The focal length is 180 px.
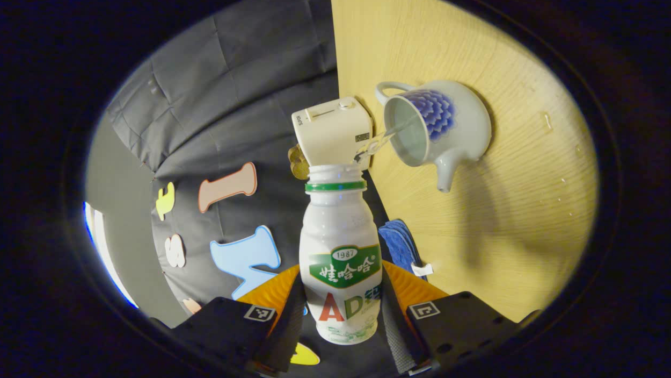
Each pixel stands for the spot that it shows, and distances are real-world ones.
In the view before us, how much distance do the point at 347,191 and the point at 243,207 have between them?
1.860ft

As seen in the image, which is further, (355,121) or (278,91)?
(278,91)

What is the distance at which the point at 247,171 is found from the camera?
1.715 ft

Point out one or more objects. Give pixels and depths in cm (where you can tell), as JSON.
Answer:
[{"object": "white uncapped water bottle", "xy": [341, 229]}, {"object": "wooden table", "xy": [504, 219]}, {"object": "toaster", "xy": [333, 130], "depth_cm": 31.7}, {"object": "blue cloth mat", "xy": [400, 243]}, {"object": "white teapot", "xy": [451, 127]}]

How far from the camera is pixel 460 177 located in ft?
0.544

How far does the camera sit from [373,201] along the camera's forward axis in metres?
0.533

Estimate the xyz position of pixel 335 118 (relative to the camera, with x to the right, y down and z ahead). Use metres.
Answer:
(-0.001, -0.160, 0.318)

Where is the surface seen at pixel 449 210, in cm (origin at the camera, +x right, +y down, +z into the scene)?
(16.6, 3.5, 20.9)

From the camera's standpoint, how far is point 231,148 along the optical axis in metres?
0.497

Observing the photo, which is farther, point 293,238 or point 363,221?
point 293,238

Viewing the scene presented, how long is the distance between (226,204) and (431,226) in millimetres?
661

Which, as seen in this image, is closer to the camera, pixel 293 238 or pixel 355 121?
pixel 355 121

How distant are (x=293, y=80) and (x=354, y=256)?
586mm

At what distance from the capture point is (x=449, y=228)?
8.63 inches

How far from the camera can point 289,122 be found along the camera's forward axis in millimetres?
485

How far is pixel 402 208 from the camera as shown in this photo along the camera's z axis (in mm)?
386

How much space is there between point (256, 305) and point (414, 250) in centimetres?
39.9

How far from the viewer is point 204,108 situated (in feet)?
1.437
